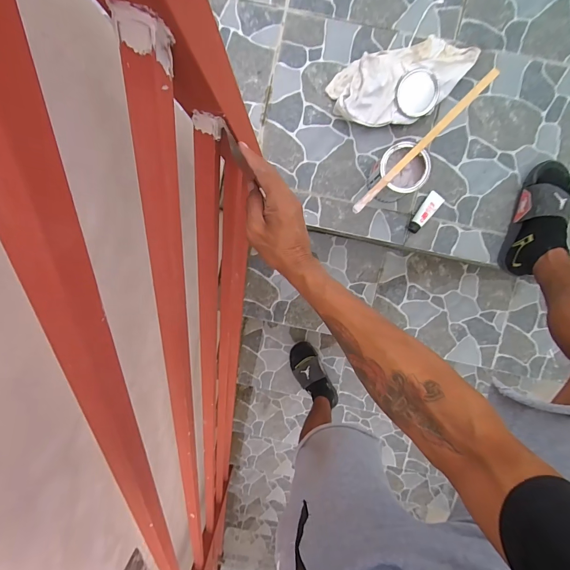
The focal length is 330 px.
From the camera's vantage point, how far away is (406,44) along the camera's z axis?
740 mm

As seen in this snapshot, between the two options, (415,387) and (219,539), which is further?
(219,539)

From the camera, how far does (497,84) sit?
73.1 cm

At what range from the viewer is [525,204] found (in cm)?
72.5

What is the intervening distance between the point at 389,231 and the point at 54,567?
811 mm

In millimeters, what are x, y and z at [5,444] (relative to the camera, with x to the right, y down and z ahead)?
(-239, 136, 279)

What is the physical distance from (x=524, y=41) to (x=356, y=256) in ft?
1.96

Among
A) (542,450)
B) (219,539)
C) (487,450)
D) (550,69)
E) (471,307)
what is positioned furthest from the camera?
(219,539)

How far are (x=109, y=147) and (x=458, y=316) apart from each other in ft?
3.13

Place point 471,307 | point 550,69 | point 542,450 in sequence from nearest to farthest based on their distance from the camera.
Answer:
1. point 542,450
2. point 550,69
3. point 471,307

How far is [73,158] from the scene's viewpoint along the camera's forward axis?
1.000 feet

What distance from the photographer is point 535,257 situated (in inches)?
26.70

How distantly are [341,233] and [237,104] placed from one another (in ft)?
1.50

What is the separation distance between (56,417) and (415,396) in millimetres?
364

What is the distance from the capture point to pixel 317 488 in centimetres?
55.6

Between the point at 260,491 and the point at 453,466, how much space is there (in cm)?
191.5

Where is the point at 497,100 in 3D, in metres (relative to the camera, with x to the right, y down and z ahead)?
(0.479, -0.416, 0.737)

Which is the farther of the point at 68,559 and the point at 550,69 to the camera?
the point at 550,69

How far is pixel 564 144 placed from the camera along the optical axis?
0.73 m

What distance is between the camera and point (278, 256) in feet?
1.27

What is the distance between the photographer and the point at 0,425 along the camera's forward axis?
0.27 meters

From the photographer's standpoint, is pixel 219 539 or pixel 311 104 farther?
pixel 219 539

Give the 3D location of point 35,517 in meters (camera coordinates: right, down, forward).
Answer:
(-0.259, 0.242, 0.339)
